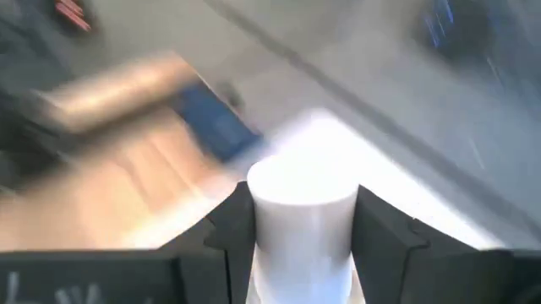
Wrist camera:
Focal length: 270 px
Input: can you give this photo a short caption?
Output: gripper holding a white cylindrical object
Input: Please estimate how far point <122, 57> lies from point <150, 75>. (Unit: metres) Digits only.
Output: 1.60
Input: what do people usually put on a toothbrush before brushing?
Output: toothpaste
Input: Is point <149, 46> set back farther from the camera than point <60, 198>?
Output: yes
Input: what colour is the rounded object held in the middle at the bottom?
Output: white
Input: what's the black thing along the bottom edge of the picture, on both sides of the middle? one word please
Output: gripper
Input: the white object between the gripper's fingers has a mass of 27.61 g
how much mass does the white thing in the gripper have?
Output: 27.61 g
Input: Tell me how far it is between point <204, 26> and the point @ <302, 214>. (Unit: metres) Digits only.
Output: 2.53
Input: How far away from the viewer does the point @ <302, 214> sit (metres)? Digits only.
Output: 0.08
